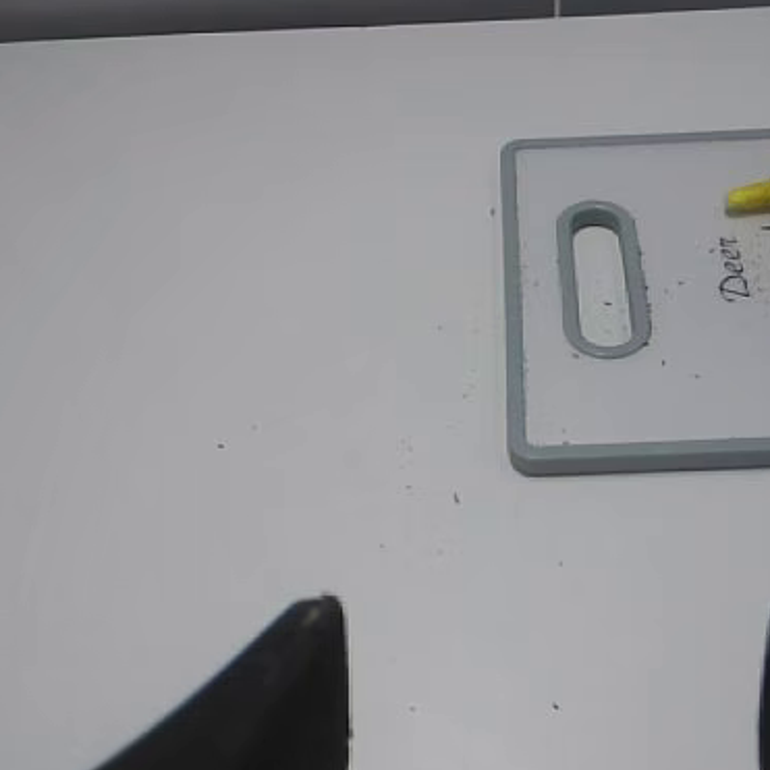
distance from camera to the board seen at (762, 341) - 18.1 inches
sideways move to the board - 3.9 inches right
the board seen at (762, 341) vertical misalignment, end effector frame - 2.4 inches down
